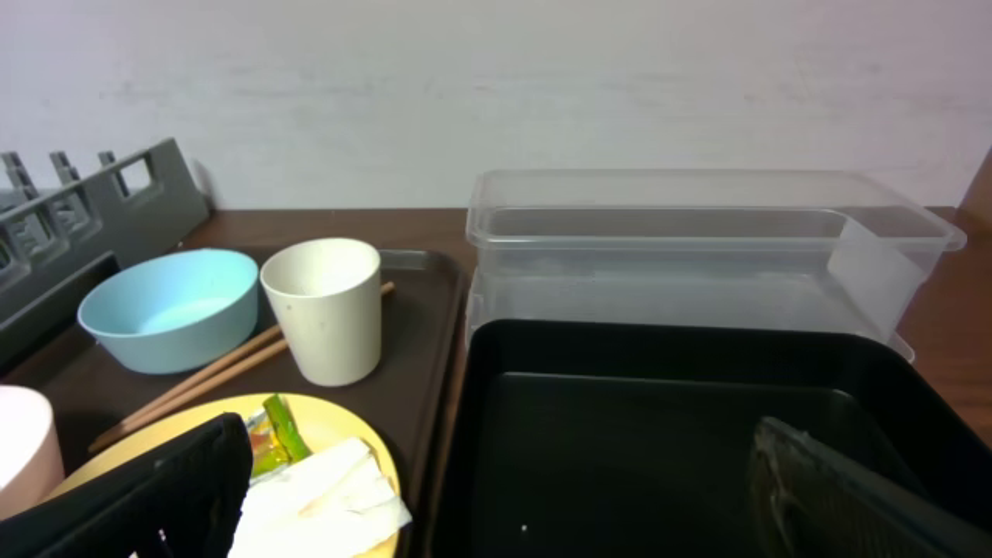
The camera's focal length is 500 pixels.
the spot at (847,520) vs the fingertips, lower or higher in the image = lower
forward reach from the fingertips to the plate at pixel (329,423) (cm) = 17.1
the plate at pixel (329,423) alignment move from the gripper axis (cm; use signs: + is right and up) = [-10.1, -14.0]
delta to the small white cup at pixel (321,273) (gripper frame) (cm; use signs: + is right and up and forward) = [-12.2, -7.5, 25.3]
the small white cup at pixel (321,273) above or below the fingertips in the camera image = above
